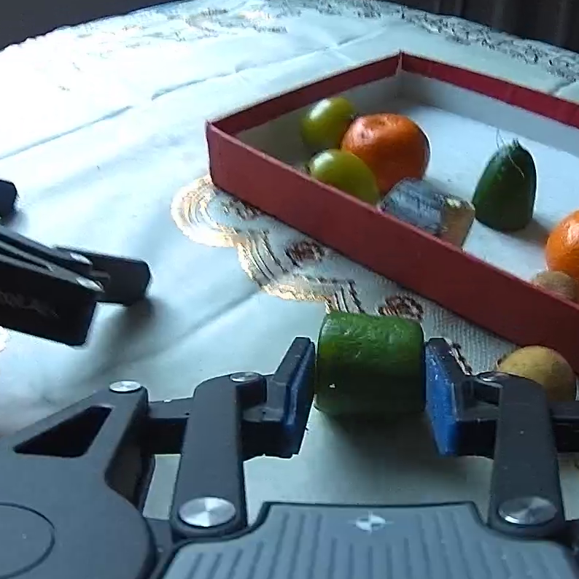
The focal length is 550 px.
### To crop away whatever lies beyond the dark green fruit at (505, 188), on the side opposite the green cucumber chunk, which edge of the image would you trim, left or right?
right

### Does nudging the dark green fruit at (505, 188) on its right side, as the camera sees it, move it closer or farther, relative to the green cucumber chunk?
closer

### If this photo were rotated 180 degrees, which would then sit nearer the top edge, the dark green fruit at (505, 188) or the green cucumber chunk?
the green cucumber chunk

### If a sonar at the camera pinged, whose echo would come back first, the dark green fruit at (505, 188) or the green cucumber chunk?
the green cucumber chunk

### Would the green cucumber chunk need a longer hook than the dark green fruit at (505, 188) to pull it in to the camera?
no

